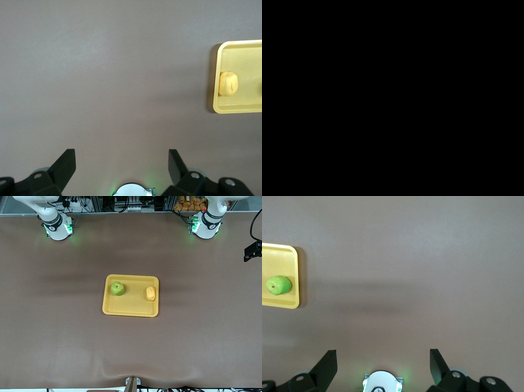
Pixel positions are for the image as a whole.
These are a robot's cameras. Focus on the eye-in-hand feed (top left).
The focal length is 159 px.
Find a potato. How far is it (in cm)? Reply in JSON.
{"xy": [228, 83], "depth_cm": 55.2}
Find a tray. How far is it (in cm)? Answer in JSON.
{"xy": [245, 57], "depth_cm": 57.0}
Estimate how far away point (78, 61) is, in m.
0.582
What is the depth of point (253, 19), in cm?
53.8
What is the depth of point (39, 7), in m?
0.542
